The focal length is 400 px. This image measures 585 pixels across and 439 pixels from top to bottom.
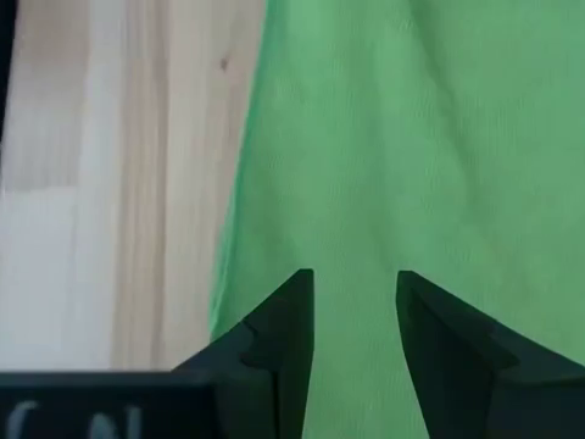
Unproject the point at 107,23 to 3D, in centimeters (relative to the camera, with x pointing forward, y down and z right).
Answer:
(22.1, -10.6, -9.9)

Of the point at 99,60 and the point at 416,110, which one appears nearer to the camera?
the point at 416,110

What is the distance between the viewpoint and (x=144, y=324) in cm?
18.3

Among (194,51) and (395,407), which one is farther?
(194,51)

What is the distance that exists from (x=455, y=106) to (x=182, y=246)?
0.138m

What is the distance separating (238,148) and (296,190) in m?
0.036

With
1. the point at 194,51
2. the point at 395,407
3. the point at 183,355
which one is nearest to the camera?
the point at 395,407

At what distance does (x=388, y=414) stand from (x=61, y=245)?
0.169 m

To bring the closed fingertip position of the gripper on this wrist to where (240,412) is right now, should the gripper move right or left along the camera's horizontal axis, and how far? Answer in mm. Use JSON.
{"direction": "left", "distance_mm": 25}

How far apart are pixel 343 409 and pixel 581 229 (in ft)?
0.392

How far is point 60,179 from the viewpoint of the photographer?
20.8cm

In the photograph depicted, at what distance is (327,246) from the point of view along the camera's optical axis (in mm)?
169

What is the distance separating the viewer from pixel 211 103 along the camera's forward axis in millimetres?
197

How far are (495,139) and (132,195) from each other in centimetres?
16.9

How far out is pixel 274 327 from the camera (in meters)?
0.070

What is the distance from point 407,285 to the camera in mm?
98

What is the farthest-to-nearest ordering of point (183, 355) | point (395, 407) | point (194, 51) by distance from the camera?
1. point (194, 51)
2. point (183, 355)
3. point (395, 407)

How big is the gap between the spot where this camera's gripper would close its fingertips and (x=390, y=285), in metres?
0.057

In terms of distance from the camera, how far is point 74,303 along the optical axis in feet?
0.634

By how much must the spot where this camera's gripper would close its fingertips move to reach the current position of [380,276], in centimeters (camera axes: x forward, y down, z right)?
(5.3, 0.5, 1.7)

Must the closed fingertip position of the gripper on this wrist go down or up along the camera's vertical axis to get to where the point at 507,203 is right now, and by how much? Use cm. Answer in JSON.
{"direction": "up", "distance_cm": 2.5}

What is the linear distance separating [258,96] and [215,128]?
26mm

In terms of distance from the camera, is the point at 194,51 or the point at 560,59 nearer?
the point at 560,59

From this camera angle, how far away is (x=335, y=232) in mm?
169

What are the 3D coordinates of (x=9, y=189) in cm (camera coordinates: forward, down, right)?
(21.4, -1.5, -14.5)

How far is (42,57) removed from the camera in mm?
226

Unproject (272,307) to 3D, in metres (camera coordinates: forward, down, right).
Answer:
(0.078, 0.017, -0.004)
